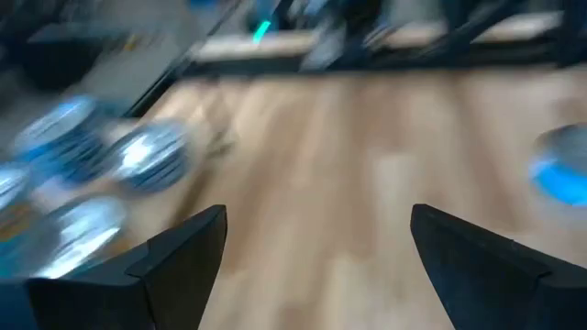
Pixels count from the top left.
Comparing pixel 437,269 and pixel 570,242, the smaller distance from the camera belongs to pixel 437,269.
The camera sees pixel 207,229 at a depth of 8.7 centimeters.
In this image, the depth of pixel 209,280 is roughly 9.1 centimeters.
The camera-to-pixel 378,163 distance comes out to 35.8 centimeters.
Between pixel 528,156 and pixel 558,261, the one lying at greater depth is pixel 528,156.
